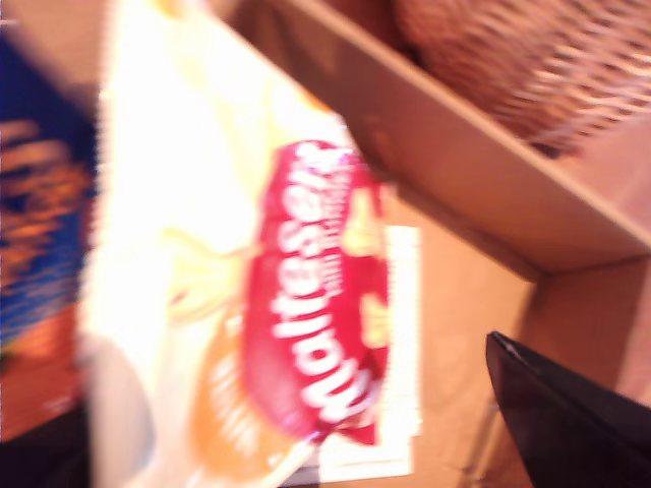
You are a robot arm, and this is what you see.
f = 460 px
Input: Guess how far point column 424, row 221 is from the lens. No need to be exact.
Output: 215 millimeters
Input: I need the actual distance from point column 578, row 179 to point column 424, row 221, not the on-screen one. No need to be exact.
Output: 102 millimeters
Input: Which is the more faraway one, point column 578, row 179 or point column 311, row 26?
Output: point column 578, row 179
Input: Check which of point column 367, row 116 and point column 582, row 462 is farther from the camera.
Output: point column 367, row 116
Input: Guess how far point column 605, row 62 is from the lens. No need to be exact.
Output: 170 millimeters
